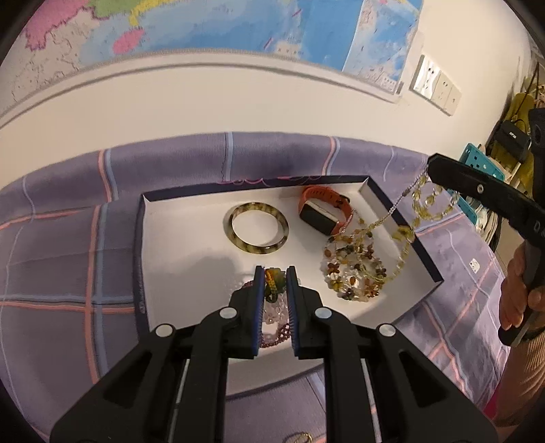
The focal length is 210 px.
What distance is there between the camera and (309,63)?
0.214m

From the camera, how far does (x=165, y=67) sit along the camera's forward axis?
16.2 cm

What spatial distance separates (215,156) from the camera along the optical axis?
0.254 meters

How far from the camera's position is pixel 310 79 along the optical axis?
0.774ft

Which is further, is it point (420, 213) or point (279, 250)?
point (279, 250)

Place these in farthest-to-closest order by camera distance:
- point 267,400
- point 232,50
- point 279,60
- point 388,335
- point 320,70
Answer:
point 320,70, point 279,60, point 232,50, point 267,400, point 388,335

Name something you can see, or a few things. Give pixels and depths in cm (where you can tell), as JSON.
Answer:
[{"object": "orange watch", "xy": [324, 208]}, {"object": "yellow bead necklace", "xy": [409, 218]}, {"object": "white tray", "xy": [191, 245], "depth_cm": 18.3}]

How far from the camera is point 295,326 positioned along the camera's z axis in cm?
7.6

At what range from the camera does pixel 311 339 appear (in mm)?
68

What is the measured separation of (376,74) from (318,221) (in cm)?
26.7

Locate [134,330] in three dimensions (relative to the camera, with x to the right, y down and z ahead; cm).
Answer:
(-11.1, 8.7, 12.2)

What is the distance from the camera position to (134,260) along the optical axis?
0.438ft

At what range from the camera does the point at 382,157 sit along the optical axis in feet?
1.222

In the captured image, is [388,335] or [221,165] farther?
[221,165]

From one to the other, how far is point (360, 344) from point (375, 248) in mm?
192

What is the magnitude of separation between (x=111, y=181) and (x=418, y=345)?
0.413 meters

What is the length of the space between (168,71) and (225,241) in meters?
0.201

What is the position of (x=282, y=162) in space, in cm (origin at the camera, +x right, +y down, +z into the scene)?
(1.2, -8.5, 29.7)
